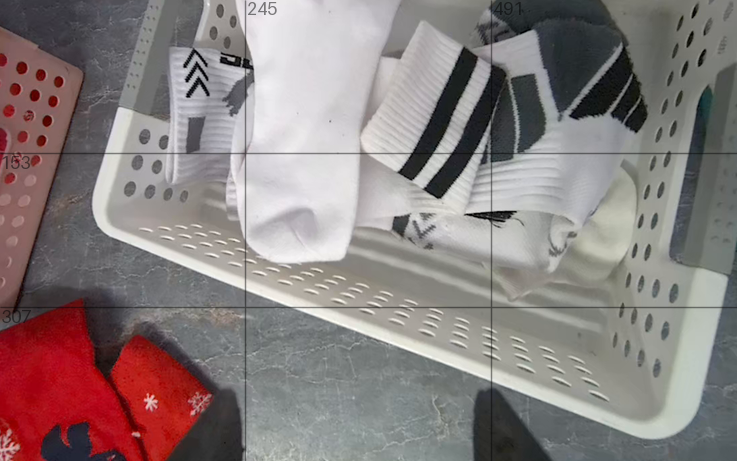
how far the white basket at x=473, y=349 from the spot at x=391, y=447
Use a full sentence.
From the white basket at x=473, y=349 to the spot at x=391, y=447 it is 11.1 centimeters.

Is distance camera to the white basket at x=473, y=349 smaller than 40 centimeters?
yes

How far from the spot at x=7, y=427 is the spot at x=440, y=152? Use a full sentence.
distance from the spot at x=440, y=152 to the spot at x=7, y=427 is roughly 34.8 centimeters

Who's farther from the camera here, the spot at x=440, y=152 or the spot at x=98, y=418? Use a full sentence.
Between the spot at x=98, y=418 and the spot at x=440, y=152, the one that lies farther from the camera is the spot at x=98, y=418.

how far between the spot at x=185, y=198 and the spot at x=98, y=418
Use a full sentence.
The distance of the spot at x=185, y=198 from the spot at x=98, y=418 is about 15.1 centimeters.

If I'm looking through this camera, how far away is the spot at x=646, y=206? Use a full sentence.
The camera's distance to the spot at x=646, y=206 comes out to 23.6 centimeters.

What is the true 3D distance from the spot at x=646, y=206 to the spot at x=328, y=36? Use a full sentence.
The distance from the spot at x=646, y=206 to the spot at x=328, y=36 is 18.3 centimeters.

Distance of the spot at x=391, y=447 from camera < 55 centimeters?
yes

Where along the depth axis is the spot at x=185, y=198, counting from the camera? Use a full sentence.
The spot at x=185, y=198 has a depth from the camera of 30.1 centimeters.

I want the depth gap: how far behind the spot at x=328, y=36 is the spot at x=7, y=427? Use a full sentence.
In this image, the spot at x=7, y=427 is behind the spot at x=328, y=36 by roughly 9.9 centimeters.

